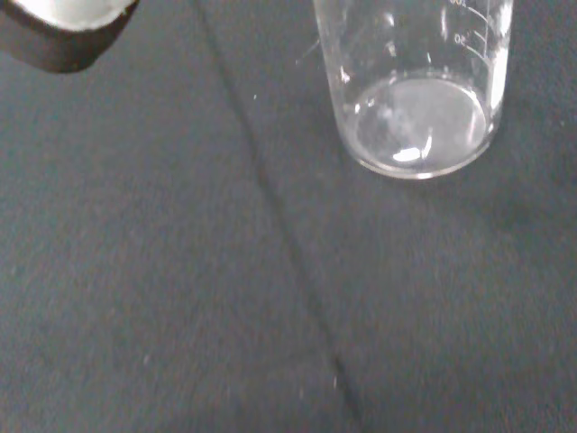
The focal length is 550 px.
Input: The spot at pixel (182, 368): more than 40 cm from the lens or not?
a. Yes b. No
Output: b.
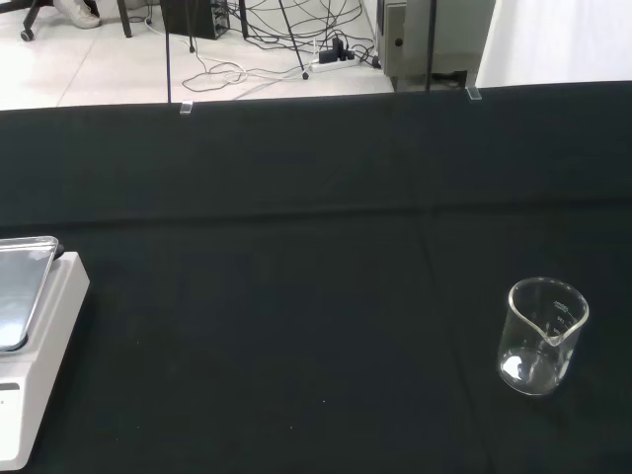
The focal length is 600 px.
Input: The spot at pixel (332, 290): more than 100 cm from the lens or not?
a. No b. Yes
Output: a.
